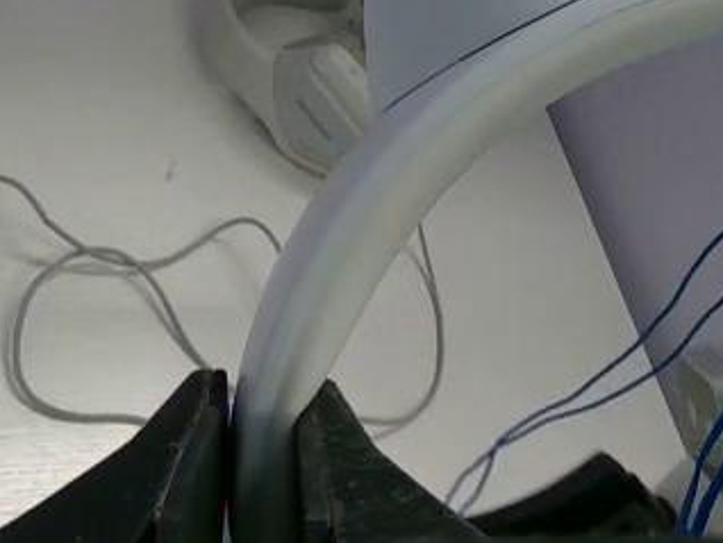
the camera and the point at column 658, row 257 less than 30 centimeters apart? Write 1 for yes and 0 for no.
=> 0
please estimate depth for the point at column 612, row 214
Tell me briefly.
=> Approximately 89.5 centimeters.
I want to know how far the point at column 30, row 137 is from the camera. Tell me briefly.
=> Its depth is about 55.9 centimeters.
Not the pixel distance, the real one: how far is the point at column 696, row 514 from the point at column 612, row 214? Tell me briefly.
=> Roughly 64.4 centimeters.
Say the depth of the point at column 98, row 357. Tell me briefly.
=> Looks like 51.6 centimeters.
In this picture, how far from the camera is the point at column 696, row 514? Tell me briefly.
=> Estimated at 28.0 centimeters.
